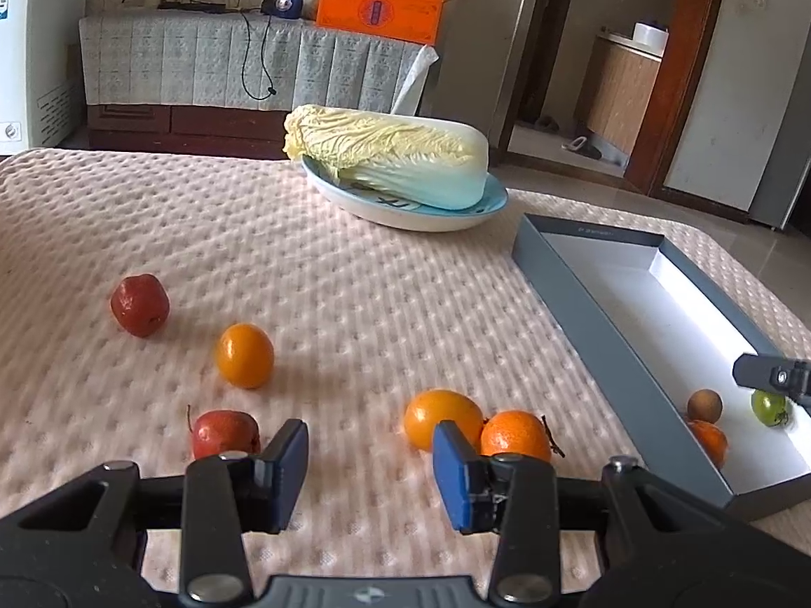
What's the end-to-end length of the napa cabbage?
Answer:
about 0.202 meters
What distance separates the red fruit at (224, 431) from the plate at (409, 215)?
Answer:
about 0.282 meters
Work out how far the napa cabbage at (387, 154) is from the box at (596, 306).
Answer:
about 0.245 meters
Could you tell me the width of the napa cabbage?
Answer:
about 0.077 meters
